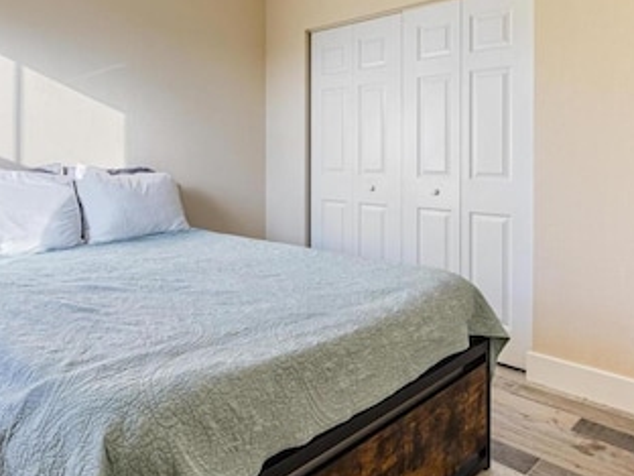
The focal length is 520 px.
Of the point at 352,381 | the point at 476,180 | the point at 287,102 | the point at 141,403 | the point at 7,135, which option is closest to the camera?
the point at 141,403

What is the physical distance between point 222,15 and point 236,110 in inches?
27.4

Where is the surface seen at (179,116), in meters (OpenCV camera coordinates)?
(-0.94, -0.82, 3.35)

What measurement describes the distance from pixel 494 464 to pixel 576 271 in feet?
3.45

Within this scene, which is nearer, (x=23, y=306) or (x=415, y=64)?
(x=23, y=306)

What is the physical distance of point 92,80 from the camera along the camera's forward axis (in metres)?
2.83

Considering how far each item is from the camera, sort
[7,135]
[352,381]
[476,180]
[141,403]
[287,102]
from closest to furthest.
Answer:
[141,403] → [352,381] → [7,135] → [476,180] → [287,102]

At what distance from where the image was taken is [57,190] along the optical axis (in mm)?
2370

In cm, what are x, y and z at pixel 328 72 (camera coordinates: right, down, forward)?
(6, -120, 367)

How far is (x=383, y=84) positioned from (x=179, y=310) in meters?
2.37

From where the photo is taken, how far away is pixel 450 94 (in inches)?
122

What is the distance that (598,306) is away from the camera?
271 centimetres

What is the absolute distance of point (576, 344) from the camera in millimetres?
2802

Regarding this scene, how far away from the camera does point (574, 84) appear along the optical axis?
2628 millimetres

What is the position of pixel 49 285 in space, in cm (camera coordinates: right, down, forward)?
(-92, 16, 170)

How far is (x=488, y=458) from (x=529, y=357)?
3.13ft

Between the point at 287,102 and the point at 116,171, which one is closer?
the point at 116,171

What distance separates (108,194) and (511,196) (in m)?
2.13

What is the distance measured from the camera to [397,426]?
161 centimetres

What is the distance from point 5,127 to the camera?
2481mm

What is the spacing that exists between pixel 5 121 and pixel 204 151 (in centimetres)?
135

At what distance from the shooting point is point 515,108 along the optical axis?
2.91m

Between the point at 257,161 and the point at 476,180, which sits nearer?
the point at 476,180
